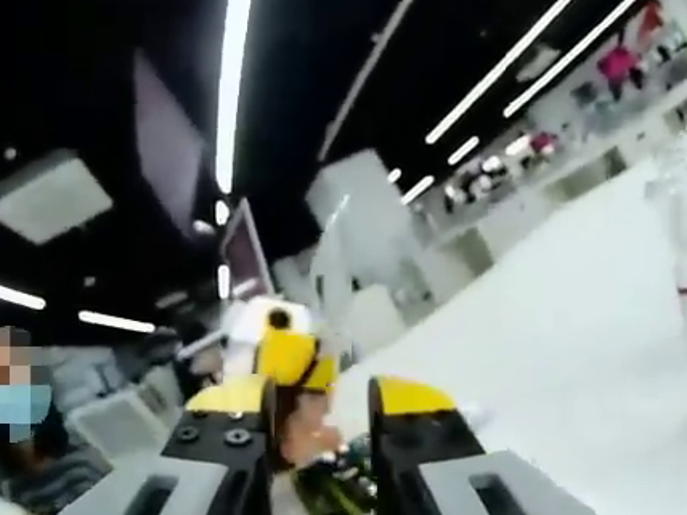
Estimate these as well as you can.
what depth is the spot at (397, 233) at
It's about 444 centimetres away.
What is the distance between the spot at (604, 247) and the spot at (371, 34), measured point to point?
Around 319 centimetres.
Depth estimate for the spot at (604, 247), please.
Somewhere near 39 centimetres.
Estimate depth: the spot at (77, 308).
I'd estimate 385 centimetres.
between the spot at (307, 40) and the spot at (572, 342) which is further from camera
That's the spot at (307, 40).
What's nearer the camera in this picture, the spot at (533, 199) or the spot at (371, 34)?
the spot at (533, 199)
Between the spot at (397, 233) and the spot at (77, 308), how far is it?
It comes to 474 centimetres.
